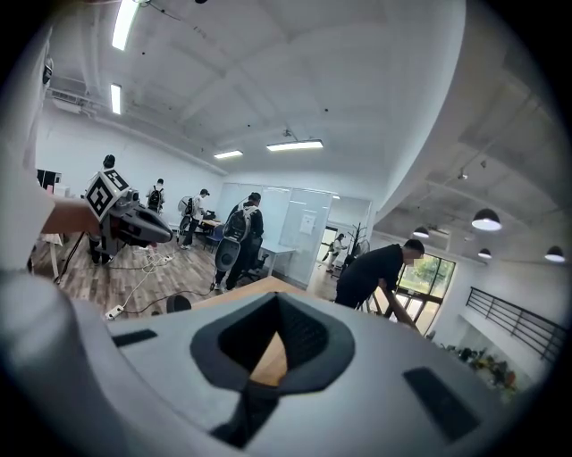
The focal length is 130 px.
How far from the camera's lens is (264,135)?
313.6 centimetres

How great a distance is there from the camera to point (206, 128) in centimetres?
314.8

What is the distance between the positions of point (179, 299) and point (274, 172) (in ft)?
12.906

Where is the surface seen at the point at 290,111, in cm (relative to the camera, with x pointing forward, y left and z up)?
(220.2, -18.2, 233.5)

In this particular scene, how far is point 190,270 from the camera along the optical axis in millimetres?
2200

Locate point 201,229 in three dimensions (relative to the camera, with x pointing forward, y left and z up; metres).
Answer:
(4.297, 2.801, -0.089)

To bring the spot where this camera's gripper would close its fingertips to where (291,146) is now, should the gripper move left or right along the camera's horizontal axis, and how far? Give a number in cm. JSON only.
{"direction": "right", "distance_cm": 19.4}

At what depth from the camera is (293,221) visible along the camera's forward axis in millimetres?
3323

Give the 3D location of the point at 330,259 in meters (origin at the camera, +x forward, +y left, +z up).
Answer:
(4.649, -1.751, -1.163)

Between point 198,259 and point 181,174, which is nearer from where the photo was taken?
point 198,259

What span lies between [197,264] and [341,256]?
4.597m

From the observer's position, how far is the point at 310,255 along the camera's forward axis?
308.5cm

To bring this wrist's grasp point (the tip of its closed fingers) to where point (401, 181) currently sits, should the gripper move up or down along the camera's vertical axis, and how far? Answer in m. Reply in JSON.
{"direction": "up", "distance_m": 0.569}

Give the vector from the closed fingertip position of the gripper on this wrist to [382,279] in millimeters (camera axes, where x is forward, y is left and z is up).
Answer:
(908, -919, -427)

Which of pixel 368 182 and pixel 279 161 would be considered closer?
pixel 368 182

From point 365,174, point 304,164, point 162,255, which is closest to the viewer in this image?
point 162,255

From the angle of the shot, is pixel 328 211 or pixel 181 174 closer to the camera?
pixel 328 211

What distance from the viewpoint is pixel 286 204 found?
3448mm

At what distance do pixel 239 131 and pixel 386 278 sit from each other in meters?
4.322

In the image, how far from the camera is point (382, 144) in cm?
217.5

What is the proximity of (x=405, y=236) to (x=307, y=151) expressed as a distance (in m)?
4.597

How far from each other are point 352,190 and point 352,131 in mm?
1264

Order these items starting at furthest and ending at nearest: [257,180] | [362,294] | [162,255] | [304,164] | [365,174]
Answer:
[257,180] > [304,164] > [365,174] > [162,255] > [362,294]

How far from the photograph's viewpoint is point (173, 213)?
12.415 ft

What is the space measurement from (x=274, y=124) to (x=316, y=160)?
4.428 ft

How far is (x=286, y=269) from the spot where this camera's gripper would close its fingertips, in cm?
336.9

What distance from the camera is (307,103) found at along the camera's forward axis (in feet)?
6.300
